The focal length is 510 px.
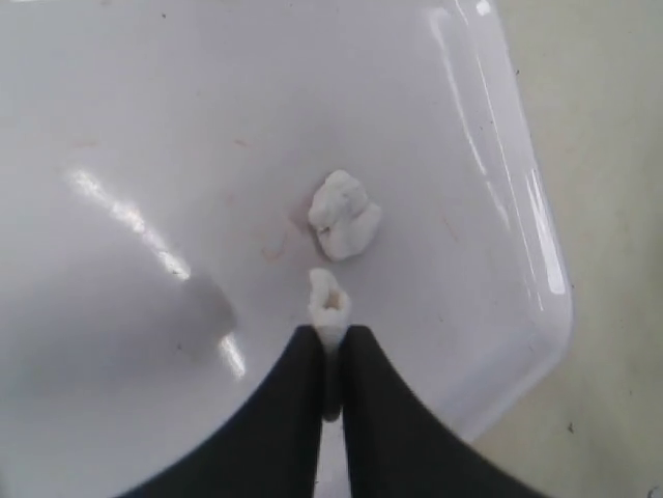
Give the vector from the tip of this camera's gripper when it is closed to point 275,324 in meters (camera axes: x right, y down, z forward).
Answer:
(-0.019, -0.001, 0.039)

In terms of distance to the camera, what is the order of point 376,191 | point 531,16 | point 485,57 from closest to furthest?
point 376,191 → point 485,57 → point 531,16

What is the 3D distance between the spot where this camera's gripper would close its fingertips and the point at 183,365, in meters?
0.05

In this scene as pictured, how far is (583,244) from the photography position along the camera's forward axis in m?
0.29

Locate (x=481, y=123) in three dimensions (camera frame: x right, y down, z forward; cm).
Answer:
(7.0, -4.7, 23.8)

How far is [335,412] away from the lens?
0.12 metres

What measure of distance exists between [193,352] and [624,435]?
267 mm

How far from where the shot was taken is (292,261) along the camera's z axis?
16.6cm

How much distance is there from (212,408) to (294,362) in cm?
6.0

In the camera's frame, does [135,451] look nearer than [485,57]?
Yes

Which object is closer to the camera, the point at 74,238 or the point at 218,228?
the point at 74,238

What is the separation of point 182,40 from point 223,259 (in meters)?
0.07

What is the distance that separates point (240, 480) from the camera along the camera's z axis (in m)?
0.06

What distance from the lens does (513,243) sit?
0.796 feet

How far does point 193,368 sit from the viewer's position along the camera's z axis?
142mm

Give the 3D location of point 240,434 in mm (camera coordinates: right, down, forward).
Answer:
(-13, 30, 73)

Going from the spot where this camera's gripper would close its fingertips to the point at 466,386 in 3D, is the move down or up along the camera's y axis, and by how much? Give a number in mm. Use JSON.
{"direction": "down", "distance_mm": 33}

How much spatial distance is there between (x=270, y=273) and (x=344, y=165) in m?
0.05

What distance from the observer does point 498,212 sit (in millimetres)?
239

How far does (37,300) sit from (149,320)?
27 millimetres

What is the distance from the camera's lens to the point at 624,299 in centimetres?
31.3

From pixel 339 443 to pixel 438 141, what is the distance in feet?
0.41

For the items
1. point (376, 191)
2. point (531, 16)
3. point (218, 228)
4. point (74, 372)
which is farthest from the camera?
point (531, 16)

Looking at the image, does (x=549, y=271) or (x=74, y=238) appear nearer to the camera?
(x=74, y=238)

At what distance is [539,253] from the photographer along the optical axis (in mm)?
251

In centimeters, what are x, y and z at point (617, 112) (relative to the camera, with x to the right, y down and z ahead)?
(18.8, -7.4, 33.8)

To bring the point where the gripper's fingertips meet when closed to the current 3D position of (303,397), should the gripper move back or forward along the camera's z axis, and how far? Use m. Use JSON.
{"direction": "back", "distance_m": 0.035}
